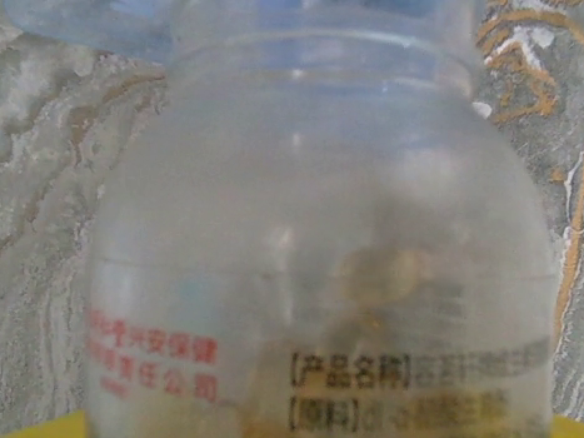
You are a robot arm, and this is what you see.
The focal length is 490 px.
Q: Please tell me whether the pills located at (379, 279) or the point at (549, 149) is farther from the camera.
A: the point at (549, 149)
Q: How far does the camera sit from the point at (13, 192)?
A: 137 mm
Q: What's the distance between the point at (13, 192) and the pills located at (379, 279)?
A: 126 mm
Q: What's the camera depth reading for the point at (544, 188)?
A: 102 mm
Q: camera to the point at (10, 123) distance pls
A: 135 mm
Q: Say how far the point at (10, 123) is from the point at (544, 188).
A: 135 mm
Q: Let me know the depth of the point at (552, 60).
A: 98 mm
